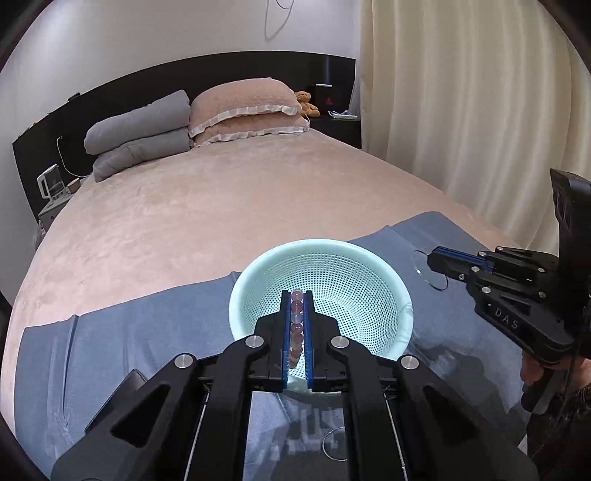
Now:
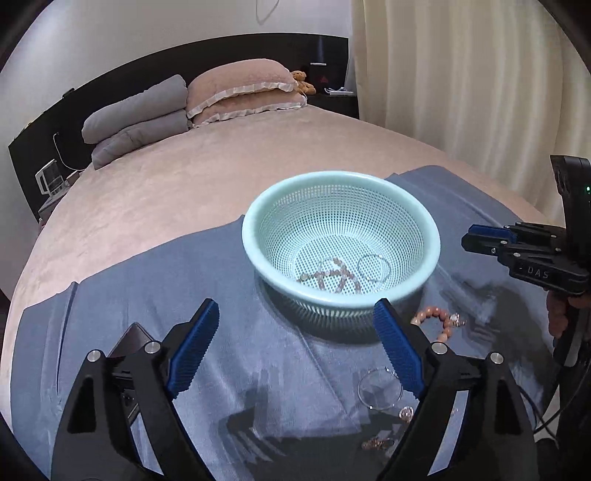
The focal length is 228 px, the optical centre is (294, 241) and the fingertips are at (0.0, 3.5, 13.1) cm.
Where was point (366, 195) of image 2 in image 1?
[351, 264]
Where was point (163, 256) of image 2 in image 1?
[160, 305]
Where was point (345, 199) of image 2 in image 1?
[331, 266]
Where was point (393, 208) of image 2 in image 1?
[374, 279]
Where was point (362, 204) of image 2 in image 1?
[347, 272]
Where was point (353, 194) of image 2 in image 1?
[339, 262]
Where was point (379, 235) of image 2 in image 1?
[359, 303]
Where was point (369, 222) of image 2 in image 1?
[352, 288]
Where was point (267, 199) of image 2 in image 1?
[256, 269]
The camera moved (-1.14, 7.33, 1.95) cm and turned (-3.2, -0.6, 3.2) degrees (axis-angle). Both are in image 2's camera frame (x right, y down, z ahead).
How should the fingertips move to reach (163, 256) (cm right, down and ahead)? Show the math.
Same point in image 1: (160, 305)
Lens distortion: too large to triangulate
Estimated depth ≈ 29.3 cm
Right of the camera ≈ -19.1 cm
Down from the camera ≈ 2.3 cm
Offset = (right, down, depth) - fingertips = (-19.1, 2.3, 29.3) - (0.0, 3.5, 13.1) = (-19.1, -1.2, 16.2) cm
Between the fingers? no
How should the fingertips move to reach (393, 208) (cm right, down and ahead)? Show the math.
Same point in image 1: (374, 279)
Lens distortion: too large to triangulate
Estimated depth ≈ 27.0 cm
Right of the camera ≈ 12.7 cm
Down from the camera ≈ -4.2 cm
Offset = (right, down, depth) - fingertips = (12.7, -4.2, 27.0) - (0.0, 3.5, 13.1) = (12.7, -7.7, 13.9) cm
Between the fingers? no
